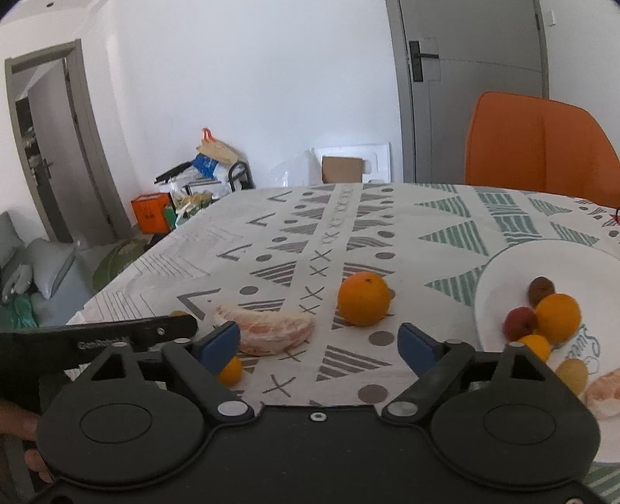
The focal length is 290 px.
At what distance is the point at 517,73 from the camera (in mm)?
1039

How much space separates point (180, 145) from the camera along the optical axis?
1909mm

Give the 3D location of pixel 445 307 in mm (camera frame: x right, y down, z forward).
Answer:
(102, 41, 216)

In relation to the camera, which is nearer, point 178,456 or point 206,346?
point 178,456

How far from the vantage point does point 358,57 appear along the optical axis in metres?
1.30

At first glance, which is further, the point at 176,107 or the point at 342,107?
the point at 176,107

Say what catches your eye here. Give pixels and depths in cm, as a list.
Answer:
- orange [363, 299]: 20.9 cm
- peeled segment [271, 330]: 20.6 cm
- glossy white plate [500, 279]: 19.1 cm
- chair [543, 147]: 52.3 cm

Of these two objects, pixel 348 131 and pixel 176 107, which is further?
pixel 176 107

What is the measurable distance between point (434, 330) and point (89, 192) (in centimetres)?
293.8

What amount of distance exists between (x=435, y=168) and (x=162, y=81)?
2.00m

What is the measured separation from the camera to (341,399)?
170 millimetres

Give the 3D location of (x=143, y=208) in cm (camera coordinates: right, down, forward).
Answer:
(-153.5, -42.5, 218.3)

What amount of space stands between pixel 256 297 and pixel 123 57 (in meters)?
2.65

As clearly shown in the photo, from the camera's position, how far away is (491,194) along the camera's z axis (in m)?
0.38

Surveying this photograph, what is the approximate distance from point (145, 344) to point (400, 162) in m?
1.65

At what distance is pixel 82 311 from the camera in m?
0.28

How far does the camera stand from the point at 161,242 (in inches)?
16.27

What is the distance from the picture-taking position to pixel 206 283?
0.29 m
